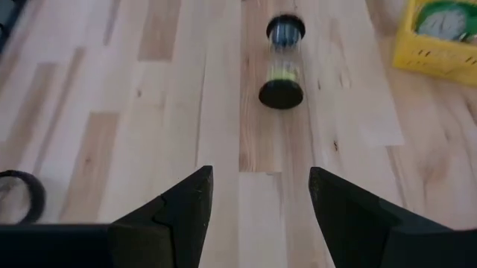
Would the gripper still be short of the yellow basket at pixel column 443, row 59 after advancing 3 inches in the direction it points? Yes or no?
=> Yes.
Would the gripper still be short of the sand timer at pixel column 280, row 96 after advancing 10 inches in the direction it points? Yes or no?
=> No.
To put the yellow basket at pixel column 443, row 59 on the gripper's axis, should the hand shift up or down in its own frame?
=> Up.
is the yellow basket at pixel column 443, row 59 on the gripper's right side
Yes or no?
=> Yes.
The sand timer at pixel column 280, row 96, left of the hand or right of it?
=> Right.
